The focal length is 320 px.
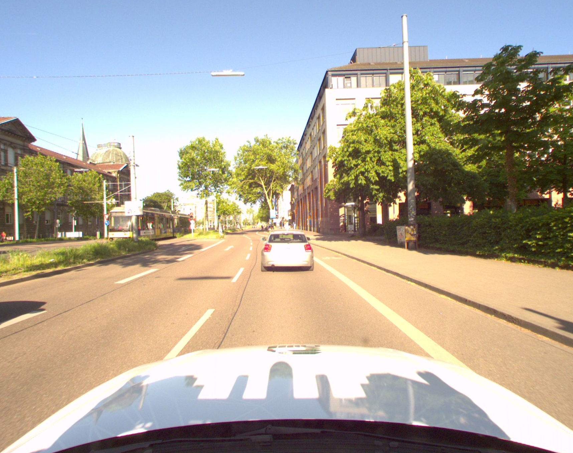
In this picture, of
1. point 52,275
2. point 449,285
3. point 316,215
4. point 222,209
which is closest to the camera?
point 449,285

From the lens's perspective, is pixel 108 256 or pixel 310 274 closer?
pixel 310 274

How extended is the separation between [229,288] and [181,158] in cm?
3948

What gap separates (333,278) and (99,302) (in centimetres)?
584

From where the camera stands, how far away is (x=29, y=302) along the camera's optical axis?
680cm

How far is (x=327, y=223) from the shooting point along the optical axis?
4469cm

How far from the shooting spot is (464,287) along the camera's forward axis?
705 centimetres

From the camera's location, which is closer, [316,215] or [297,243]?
[297,243]

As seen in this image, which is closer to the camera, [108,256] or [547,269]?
[547,269]

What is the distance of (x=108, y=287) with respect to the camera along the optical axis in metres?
8.39

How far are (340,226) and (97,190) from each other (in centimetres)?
4534

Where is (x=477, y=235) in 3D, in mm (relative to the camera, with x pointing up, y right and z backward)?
(-341, 7317, -12387)

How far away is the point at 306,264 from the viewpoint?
1010cm

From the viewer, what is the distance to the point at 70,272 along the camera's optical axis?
11291mm

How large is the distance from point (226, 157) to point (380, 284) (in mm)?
39647

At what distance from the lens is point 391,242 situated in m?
20.4

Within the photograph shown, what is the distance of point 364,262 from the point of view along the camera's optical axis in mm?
13140

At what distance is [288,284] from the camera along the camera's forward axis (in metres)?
8.40

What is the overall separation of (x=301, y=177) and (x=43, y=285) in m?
66.4

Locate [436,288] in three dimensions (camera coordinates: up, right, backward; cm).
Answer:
(-138, 340, -733)

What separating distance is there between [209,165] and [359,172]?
90.5 feet

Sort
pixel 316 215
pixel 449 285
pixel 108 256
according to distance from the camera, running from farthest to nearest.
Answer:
pixel 316 215
pixel 108 256
pixel 449 285

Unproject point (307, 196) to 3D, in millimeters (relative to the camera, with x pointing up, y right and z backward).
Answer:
(5777, 4198, -63705)
